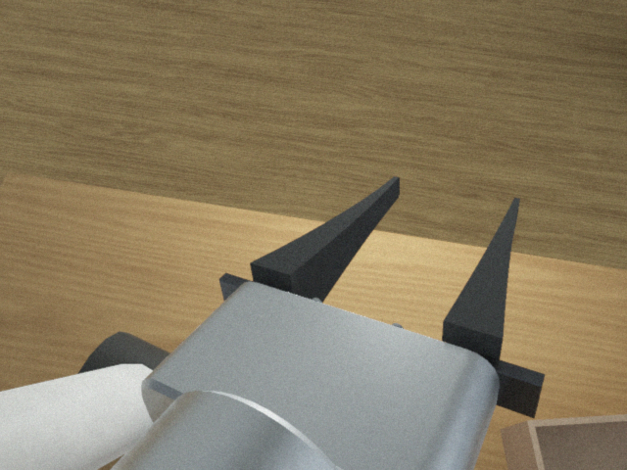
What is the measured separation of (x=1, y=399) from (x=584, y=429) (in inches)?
20.10

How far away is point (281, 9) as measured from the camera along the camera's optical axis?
5.843 feet

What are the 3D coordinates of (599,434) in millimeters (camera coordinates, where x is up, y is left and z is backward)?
(-198, -284, -517)

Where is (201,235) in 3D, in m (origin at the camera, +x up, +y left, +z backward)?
(-0.001, 0.133, -0.618)

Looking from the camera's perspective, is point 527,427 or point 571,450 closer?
point 527,427

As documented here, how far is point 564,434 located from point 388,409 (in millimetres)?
450

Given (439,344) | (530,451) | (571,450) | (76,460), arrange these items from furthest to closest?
(571,450) → (530,451) → (76,460) → (439,344)

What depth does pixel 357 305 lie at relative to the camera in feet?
1.902

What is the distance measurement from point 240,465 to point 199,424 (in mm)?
17

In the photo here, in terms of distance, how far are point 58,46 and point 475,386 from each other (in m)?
1.904

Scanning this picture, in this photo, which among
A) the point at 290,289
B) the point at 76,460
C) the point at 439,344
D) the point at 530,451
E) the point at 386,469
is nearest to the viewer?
the point at 386,469

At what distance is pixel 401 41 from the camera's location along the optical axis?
5.619 feet

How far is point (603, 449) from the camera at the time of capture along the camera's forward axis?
51.0 centimetres

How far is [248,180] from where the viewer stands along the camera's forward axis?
4.852ft

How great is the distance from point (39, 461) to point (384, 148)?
4.545 ft

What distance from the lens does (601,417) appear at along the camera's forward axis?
45.5 centimetres

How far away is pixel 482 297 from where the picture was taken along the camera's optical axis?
0.646ft

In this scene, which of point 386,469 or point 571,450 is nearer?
point 386,469

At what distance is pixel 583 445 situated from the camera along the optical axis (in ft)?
1.681

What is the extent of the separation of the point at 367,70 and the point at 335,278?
4.969ft

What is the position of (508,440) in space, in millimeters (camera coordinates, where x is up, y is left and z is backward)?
(-197, -188, -499)

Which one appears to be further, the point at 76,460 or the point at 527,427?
the point at 527,427

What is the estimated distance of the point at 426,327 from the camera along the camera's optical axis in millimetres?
568
